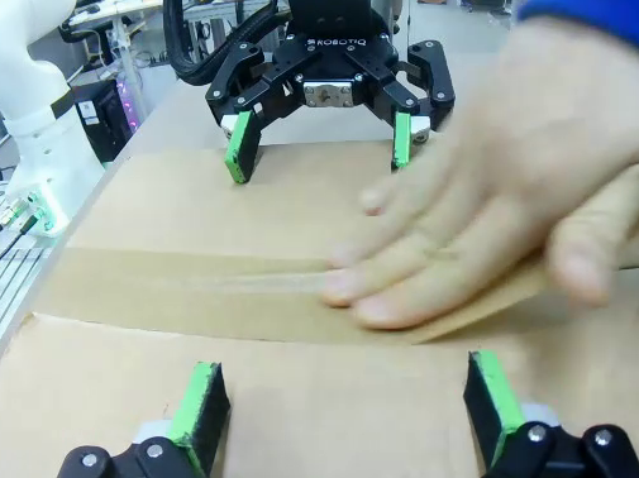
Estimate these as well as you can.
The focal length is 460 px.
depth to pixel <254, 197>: 25.5 cm
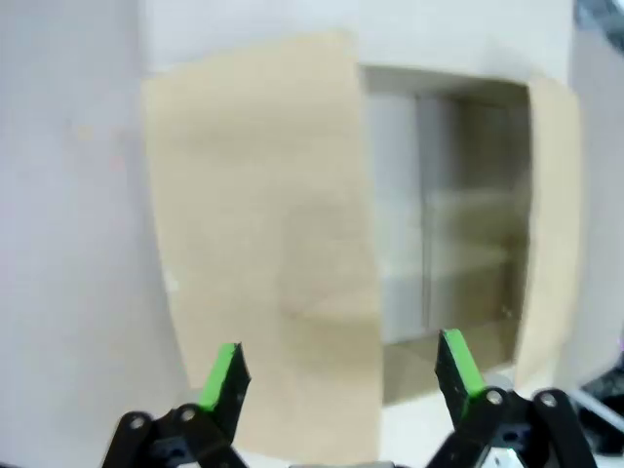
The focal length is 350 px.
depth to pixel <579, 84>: 37.4 cm
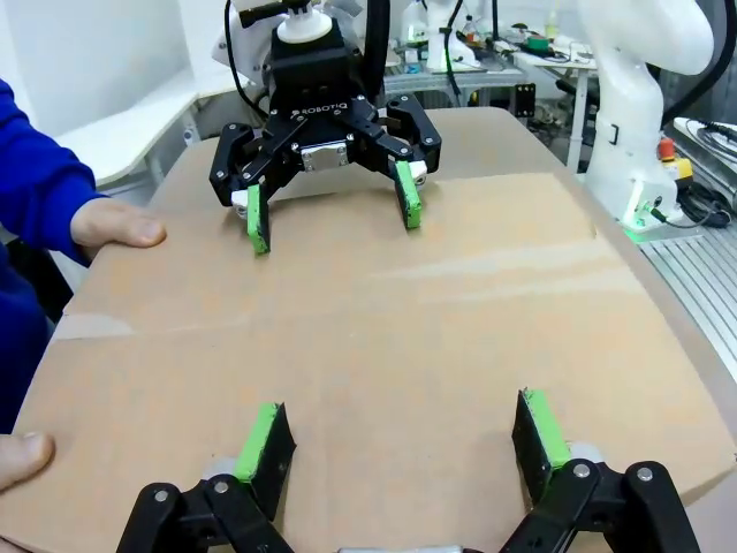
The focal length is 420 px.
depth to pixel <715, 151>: 64.2 cm
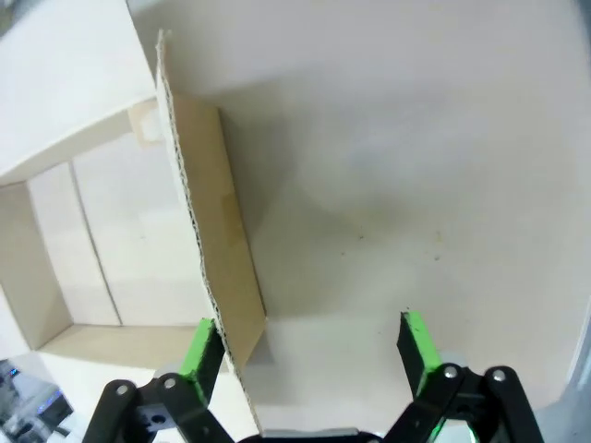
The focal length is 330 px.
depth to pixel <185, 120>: 24.9 cm
